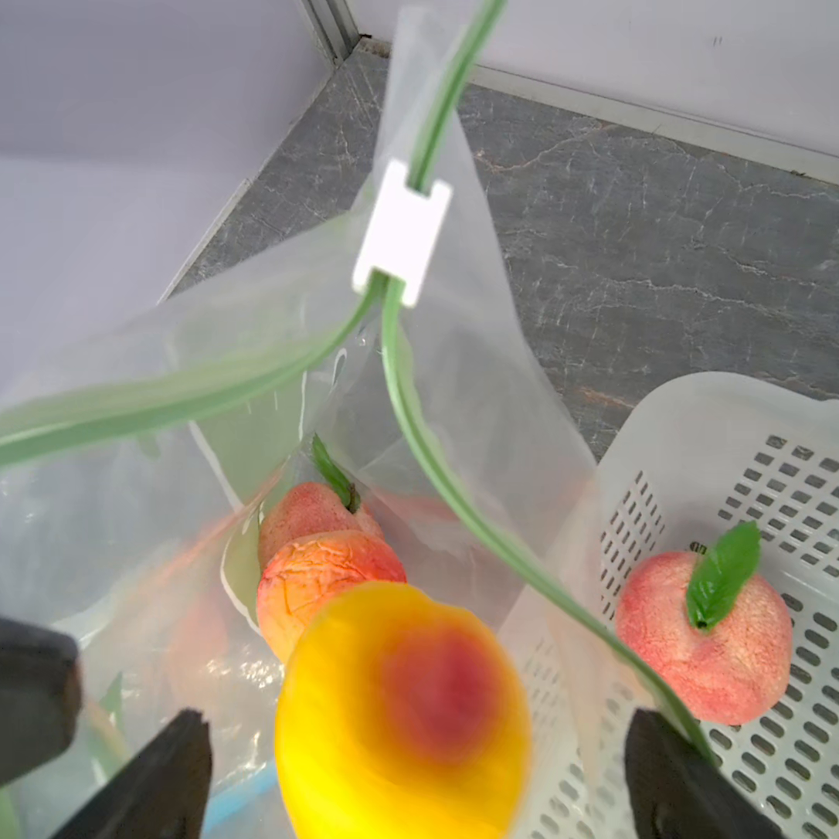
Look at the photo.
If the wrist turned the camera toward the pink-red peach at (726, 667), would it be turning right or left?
right
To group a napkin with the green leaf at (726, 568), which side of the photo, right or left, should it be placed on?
right
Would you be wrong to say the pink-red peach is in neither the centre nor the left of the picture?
no
